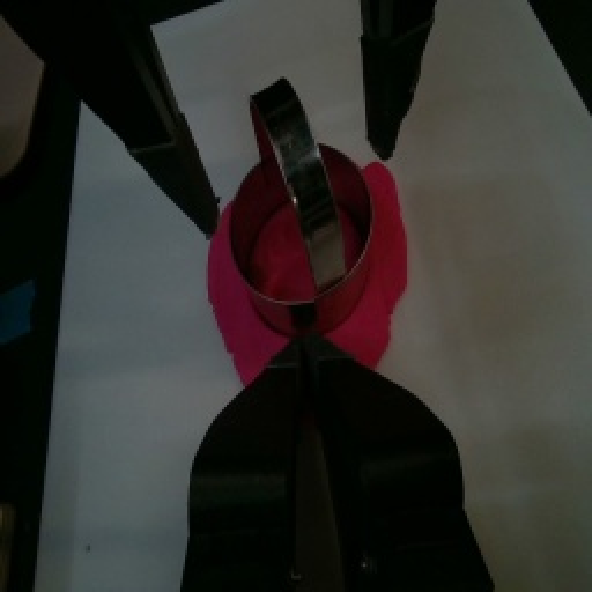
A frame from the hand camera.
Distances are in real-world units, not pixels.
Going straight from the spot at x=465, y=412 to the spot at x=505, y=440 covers 15 mm.
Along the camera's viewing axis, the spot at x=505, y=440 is 131 mm out.
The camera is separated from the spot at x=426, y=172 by 174 mm.
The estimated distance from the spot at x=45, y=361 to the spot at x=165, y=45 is 159 mm.
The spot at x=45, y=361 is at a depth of 170 mm.
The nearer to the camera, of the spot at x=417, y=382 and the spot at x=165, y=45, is the spot at x=417, y=382.
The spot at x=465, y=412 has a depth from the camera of 136 mm.
